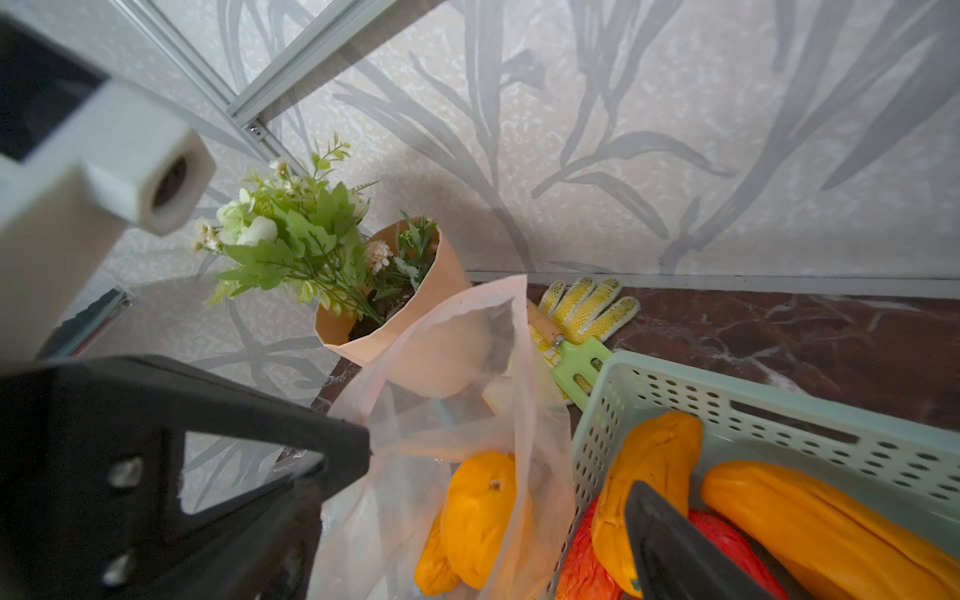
Projected onto the approach axis, the distance from the fingertips to the basket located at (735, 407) comes to 15.1 centimetres.
Horizontally, the basket is offset from the gripper to the right.
